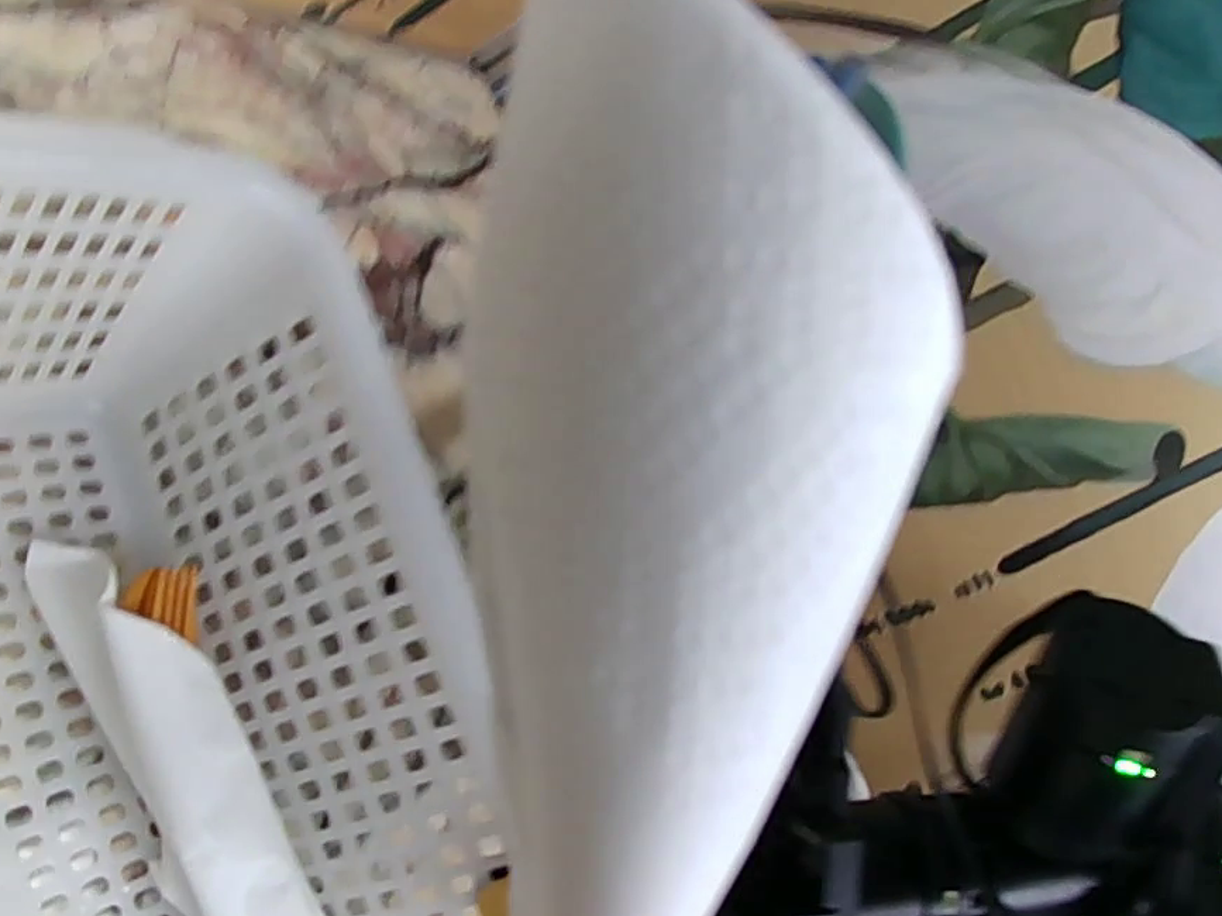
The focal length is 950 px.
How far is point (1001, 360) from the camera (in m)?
0.619
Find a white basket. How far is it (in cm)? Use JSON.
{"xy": [38, 329], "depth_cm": 24.7}
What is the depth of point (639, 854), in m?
0.068
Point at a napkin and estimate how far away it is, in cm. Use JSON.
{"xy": [715, 338], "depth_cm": 6.1}
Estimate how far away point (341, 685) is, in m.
0.290
